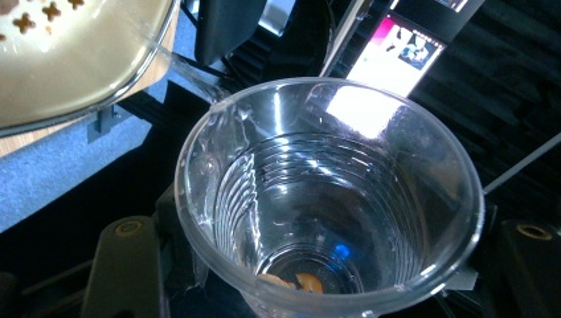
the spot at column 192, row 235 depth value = 0.2 ft.
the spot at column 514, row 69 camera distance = 7.0 ft.
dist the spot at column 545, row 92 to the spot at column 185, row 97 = 8.4 ft.
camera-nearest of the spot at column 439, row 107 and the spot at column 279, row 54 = The spot at column 279, row 54.
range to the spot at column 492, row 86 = 7.2 ft.
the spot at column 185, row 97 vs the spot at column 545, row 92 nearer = The spot at column 185, row 97.
